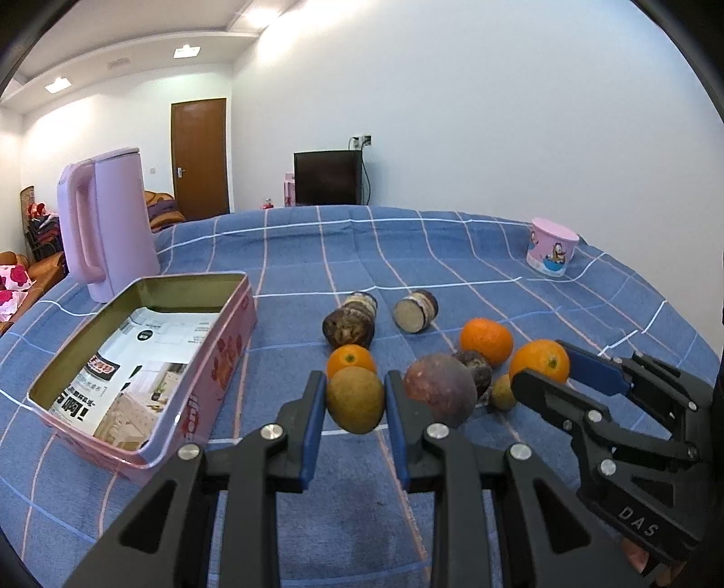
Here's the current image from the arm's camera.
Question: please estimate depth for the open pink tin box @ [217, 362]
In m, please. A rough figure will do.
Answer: Approx. 0.17 m

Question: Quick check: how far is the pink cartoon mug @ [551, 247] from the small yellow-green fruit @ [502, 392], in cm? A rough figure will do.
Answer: Approx. 37 cm

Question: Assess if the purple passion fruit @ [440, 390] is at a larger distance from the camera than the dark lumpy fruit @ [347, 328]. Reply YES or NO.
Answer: NO

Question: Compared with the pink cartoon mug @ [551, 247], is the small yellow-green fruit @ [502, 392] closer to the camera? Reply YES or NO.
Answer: YES

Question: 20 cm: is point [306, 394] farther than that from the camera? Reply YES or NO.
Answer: NO

